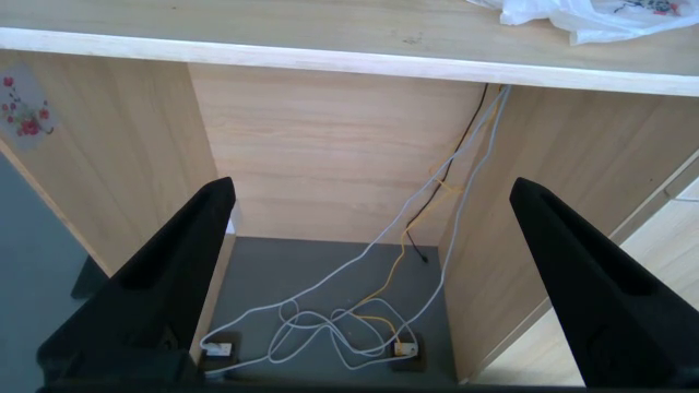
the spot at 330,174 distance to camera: 114.3cm
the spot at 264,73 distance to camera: 90.4cm
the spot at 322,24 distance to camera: 32.7cm
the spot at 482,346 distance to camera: 96.6cm
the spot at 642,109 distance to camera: 51.1cm
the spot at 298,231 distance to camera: 137.1cm
